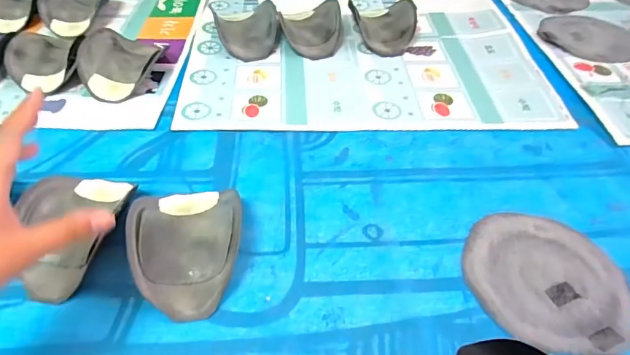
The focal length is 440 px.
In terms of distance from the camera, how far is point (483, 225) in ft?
1.610

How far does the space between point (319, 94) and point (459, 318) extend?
35.8 centimetres

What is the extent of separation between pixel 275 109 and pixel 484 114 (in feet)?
0.949

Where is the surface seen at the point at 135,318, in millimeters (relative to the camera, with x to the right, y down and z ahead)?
(-166, 130, 398)

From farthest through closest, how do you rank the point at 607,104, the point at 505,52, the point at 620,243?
the point at 505,52
the point at 607,104
the point at 620,243

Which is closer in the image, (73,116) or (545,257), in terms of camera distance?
(545,257)

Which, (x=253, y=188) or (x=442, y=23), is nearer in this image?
(x=253, y=188)

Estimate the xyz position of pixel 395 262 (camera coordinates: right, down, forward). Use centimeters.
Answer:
(8.0, 8.5, 45.1)

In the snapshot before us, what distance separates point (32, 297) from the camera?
39.9 centimetres

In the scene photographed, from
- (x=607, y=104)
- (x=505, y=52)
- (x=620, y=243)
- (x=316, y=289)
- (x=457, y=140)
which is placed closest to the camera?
(x=316, y=289)

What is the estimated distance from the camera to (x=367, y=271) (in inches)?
17.38

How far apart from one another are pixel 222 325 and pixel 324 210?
0.168m

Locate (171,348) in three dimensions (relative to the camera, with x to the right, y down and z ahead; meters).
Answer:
(-0.126, 0.149, 0.381)

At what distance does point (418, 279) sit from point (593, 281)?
17.2 cm

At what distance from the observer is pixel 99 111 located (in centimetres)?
59.6

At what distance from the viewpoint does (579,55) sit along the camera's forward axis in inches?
29.49

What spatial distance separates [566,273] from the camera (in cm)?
45.4

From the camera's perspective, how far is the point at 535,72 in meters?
0.691

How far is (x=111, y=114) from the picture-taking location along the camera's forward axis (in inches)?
23.43

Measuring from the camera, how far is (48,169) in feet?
1.696

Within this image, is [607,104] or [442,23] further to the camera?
[442,23]

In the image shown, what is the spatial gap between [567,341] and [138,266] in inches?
15.30

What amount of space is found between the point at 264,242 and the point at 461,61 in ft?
1.517
